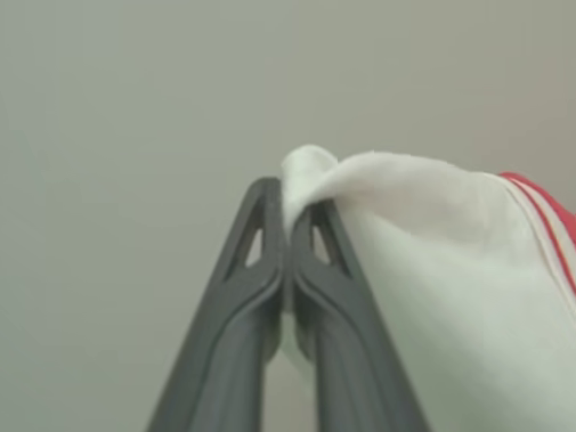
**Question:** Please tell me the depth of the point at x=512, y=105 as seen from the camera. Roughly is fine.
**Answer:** about 35 centimeters

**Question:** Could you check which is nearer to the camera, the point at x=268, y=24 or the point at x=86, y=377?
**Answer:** the point at x=268, y=24

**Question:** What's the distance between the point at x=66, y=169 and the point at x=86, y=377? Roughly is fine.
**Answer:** about 14 centimeters

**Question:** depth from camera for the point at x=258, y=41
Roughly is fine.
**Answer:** about 33 centimeters

